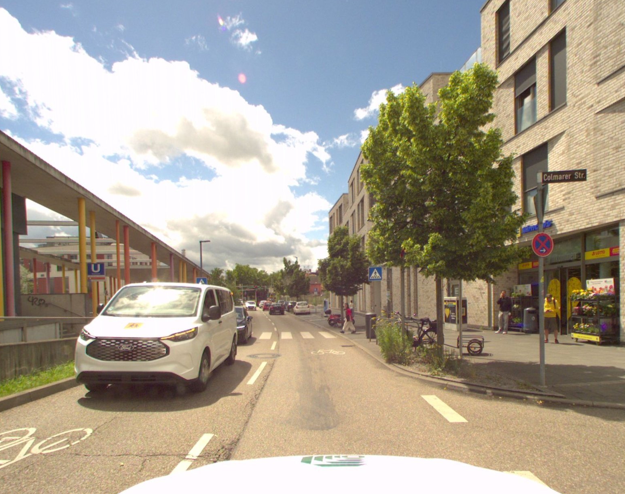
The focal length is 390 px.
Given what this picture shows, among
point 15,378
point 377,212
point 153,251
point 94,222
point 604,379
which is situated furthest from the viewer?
point 153,251

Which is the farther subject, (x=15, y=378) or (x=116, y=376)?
(x=15, y=378)

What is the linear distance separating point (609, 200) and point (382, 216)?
284 inches

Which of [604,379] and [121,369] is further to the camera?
[604,379]

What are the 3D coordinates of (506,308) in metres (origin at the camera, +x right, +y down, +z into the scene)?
(7.93, 2.50, 15.47)

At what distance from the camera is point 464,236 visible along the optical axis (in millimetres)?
8072

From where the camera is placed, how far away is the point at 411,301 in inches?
1001

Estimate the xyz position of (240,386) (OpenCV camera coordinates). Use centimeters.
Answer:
(-134, 257, 708)

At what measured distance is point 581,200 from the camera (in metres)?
12.6

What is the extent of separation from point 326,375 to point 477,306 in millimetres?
12913

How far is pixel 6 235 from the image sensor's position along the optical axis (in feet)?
45.2

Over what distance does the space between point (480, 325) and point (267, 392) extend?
14446 millimetres

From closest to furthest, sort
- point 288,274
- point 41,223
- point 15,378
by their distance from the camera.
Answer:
1. point 15,378
2. point 41,223
3. point 288,274

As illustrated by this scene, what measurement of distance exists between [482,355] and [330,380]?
15.9 feet

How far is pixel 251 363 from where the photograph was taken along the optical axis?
384 inches

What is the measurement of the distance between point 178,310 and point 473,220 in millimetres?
5598

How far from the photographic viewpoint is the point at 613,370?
283 inches

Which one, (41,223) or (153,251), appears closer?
(41,223)

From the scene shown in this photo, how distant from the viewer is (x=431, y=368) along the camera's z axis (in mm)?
7947

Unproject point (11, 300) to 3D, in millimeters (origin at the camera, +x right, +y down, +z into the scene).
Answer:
(-10147, 1855, 13538)

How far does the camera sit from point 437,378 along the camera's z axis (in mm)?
7349

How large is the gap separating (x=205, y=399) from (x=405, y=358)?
507 centimetres

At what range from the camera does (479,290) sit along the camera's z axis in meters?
18.3
